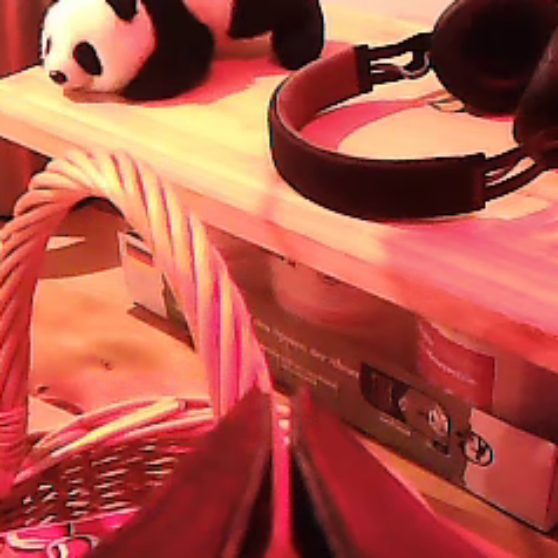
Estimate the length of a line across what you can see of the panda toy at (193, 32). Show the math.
Physical span ≈ 17.9 cm
Edge pixels: (43, 32), (322, 32)
Span in the image = 322 - 43 = 279 px
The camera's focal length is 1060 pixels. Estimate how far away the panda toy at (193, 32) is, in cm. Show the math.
Depth = focal length · physical span / span in the image = 1060 · 17.9 / 279 = 68.0 cm
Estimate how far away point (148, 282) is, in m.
0.688
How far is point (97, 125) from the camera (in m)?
0.627
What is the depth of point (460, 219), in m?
0.509
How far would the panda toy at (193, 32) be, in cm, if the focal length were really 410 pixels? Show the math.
Depth = focal length · physical span / span in the image = 410 · 17.9 / 279 = 26.3 cm
